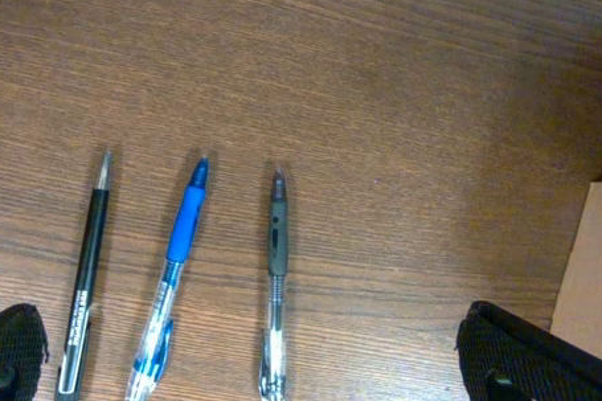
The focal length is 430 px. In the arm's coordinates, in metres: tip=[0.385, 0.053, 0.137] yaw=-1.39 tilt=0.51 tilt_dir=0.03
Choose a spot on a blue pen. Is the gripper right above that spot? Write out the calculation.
Blue pen: at (154, 350)
Going straight down, the gripper lands at: (236, 247)
Error right in the picture: about -0.043 m
Error up in the picture: about -0.053 m
Picture right, in the arm's axes = (cos(yaw), sin(yaw)) = (cos(-1.39), sin(-1.39)) = (0.180, -0.984)
Picture up, in the arm's axes = (-sin(yaw), cos(yaw)) = (0.984, 0.180)
Move = error right * picture right + error up * picture up = -0.043 * (0.180, -0.984) + (-0.053) * (0.984, 0.180) = (-0.060, 0.033) m
Goal = tip + move = (0.385, 0.053) + (-0.060, 0.033) = (0.325, 0.086) m
Distance to move = sqrt((-0.060)^2 + 0.033^2) = 0.068 m
Lined up (within 0.02 m)? 0.068 >= 0.02, so no
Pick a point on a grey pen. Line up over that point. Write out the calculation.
Grey pen: at (274, 354)
Going straight down, the gripper lands at: (236, 247)
Error right in the picture: about 0.021 m
Error up in the picture: about -0.057 m
Picture right, in the arm's axes = (cos(yaw), sin(yaw)) = (cos(-1.39), sin(-1.39)) = (0.180, -0.984)
Picture up, in the arm's axes = (-sin(yaw), cos(yaw)) = (0.984, 0.180)
Move = error right * picture right + error up * picture up = 0.021 * (0.180, -0.984) + (-0.057) * (0.984, 0.180) = (-0.052, -0.031) m
Goal = tip + move = (0.385, 0.053) + (-0.052, -0.031) = (0.333, 0.022) m
Distance to move = sqrt((-0.052)^2 + (-0.031)^2) = 0.061 m
Lined up already (within 0.02 m)? 0.061 >= 0.02, so no
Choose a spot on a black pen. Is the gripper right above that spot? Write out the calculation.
Black pen: at (68, 389)
Going straight down, the gripper lands at: (236, 247)
Error right in the picture: about -0.086 m
Error up in the picture: about -0.072 m
Picture right, in the arm's axes = (cos(yaw), sin(yaw)) = (cos(-1.39), sin(-1.39)) = (0.180, -0.984)
Picture up, in the arm's axes = (-sin(yaw), cos(yaw)) = (0.984, 0.180)
Move = error right * picture right + error up * picture up = -0.086 * (0.180, -0.984) + (-0.072) * (0.984, 0.180) = (-0.086, 0.072) m
Goal = tip + move = (0.385, 0.053) + (-0.086, 0.072) = (0.299, 0.125) m
Distance to move = sqrt((-0.086)^2 + 0.072^2) = 0.112 m
Lined up (within 0.02 m)? 0.112 >= 0.02, so no
